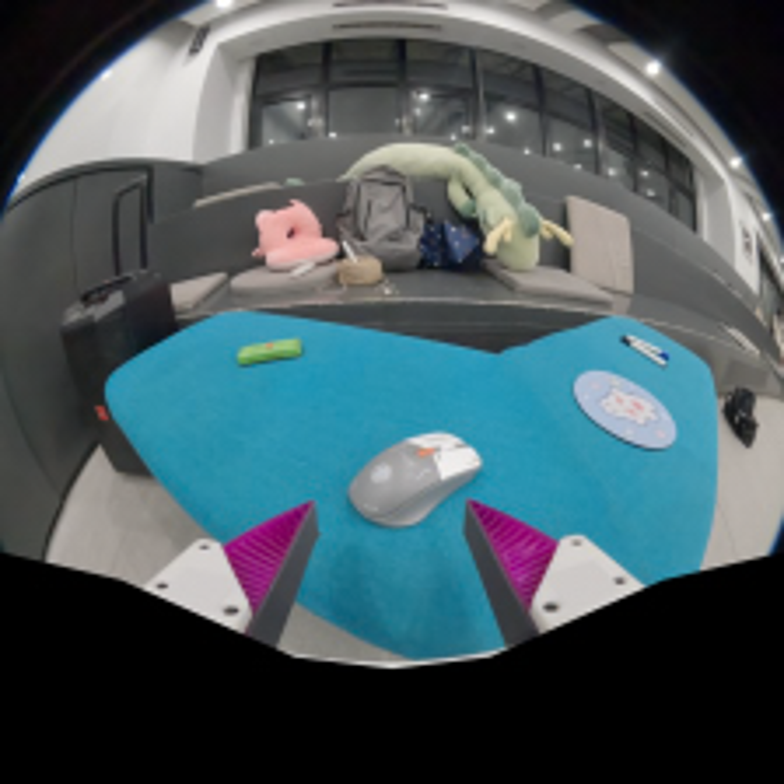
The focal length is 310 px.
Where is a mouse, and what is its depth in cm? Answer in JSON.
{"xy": [397, 488], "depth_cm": 23.4}
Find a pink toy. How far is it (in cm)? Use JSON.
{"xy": [288, 239], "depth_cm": 107.1}
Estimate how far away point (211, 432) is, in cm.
32.8
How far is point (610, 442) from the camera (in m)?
0.306
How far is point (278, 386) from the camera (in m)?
0.418
